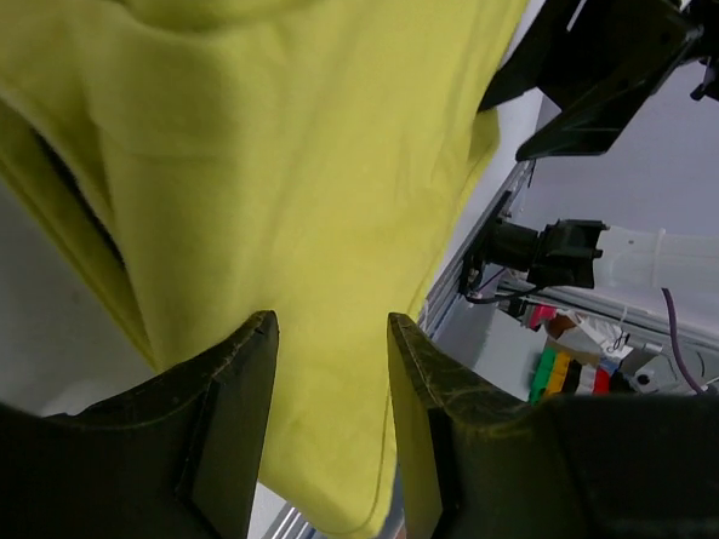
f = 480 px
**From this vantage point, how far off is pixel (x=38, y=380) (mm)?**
119 mm

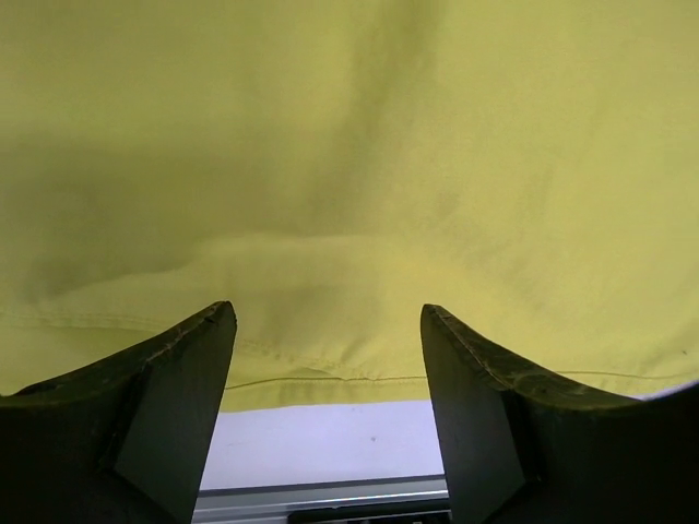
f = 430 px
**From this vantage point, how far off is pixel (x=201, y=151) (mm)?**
167 mm

